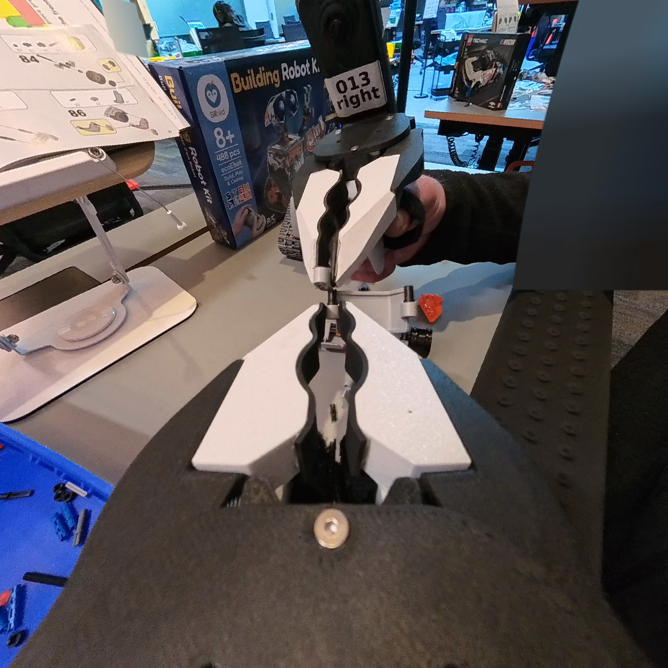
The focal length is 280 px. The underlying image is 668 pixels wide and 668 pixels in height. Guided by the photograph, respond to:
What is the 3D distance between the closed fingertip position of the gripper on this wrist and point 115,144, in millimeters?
296

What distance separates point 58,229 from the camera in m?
1.138

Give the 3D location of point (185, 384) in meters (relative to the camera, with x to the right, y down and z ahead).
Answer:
(-0.157, 0.053, 0.296)

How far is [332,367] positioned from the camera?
0.302m

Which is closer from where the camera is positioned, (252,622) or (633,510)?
(252,622)

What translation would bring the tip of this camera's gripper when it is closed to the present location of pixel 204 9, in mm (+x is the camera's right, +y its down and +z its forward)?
(-2207, -5504, 4622)

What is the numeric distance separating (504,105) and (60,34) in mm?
1773

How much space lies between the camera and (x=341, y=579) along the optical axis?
0.043m

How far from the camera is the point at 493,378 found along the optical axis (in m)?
0.263

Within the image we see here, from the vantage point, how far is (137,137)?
287 millimetres

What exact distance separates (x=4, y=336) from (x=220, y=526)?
437 mm

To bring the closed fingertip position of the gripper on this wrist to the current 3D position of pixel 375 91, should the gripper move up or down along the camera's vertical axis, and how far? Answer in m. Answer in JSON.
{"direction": "up", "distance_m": 0.158}

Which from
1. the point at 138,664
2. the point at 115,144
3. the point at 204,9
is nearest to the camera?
the point at 138,664

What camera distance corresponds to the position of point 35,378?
1.005 feet

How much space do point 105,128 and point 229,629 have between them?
0.394 metres

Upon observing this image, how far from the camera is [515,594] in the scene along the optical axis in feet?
0.137

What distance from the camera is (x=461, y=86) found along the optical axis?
154.4 cm

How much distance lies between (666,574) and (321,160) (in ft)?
1.022

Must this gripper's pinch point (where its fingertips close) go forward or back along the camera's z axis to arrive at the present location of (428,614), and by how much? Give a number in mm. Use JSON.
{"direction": "back", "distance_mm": 111}

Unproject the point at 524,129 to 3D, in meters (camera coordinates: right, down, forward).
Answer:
(0.922, -0.986, 1.354)

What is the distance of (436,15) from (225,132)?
588.4 centimetres

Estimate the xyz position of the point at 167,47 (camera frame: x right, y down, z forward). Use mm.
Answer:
(-2430, -4178, 4082)

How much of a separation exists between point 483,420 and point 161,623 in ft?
0.243

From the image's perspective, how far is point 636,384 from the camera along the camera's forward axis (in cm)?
23.3

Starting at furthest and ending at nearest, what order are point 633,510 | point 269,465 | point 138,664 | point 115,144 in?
1. point 115,144
2. point 633,510
3. point 269,465
4. point 138,664

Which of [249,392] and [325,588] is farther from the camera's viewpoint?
[249,392]

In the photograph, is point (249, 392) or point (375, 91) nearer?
point (249, 392)
